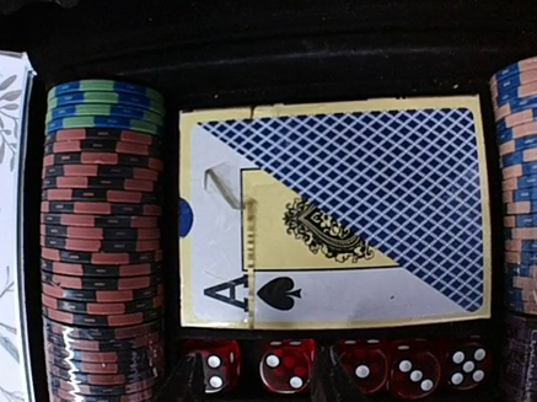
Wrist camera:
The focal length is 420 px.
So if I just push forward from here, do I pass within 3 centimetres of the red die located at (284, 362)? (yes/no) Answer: Yes.
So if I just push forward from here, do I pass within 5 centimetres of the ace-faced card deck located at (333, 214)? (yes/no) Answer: Yes.
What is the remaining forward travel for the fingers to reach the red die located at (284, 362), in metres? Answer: 0.016 metres from the fingertips.
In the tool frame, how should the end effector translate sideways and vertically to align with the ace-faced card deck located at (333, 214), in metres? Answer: You'd move 0.021 metres to the right and 0.025 metres up.
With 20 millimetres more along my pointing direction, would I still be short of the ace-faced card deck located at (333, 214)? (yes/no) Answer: Yes.
